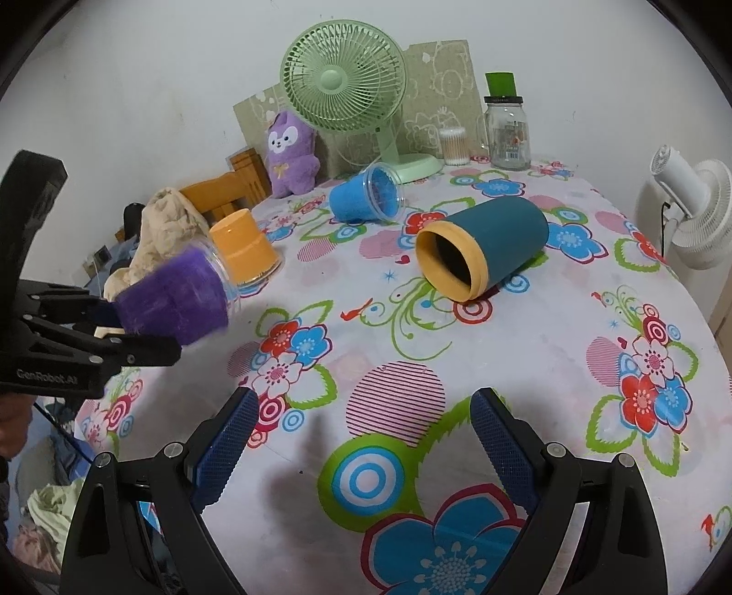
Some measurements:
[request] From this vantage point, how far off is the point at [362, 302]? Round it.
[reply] 23 cm.
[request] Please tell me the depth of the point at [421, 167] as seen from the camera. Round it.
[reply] 46 cm.
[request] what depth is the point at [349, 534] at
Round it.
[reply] 11 cm.
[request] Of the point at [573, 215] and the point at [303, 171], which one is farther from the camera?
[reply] The point at [303, 171].
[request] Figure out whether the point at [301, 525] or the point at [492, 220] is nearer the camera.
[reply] The point at [301, 525].
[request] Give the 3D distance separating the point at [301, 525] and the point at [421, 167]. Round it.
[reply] 53 cm.
